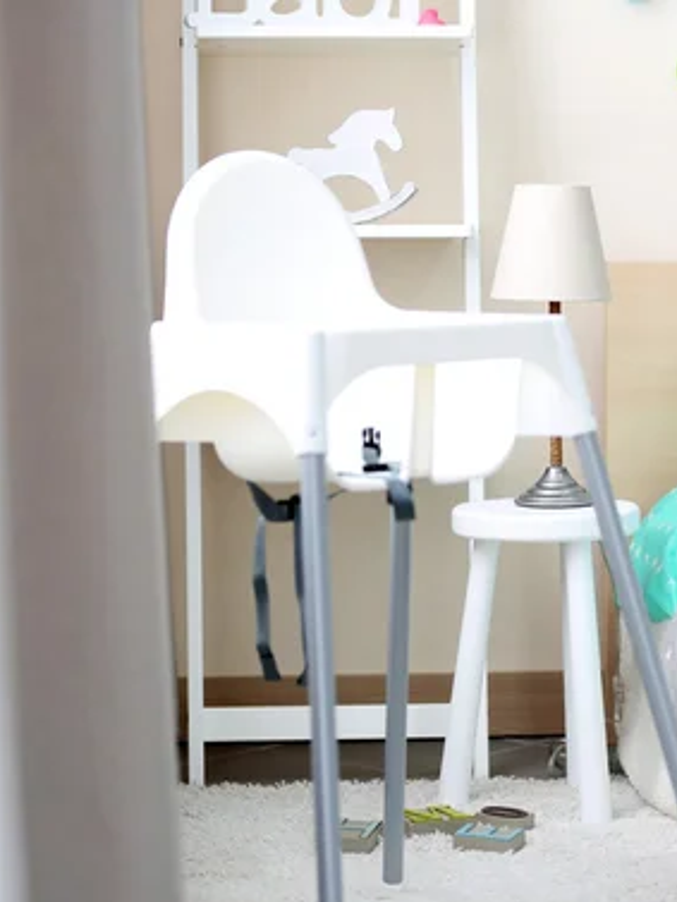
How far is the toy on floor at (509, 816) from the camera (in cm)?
261.3
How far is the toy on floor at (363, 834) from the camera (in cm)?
247.9
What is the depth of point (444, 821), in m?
2.566
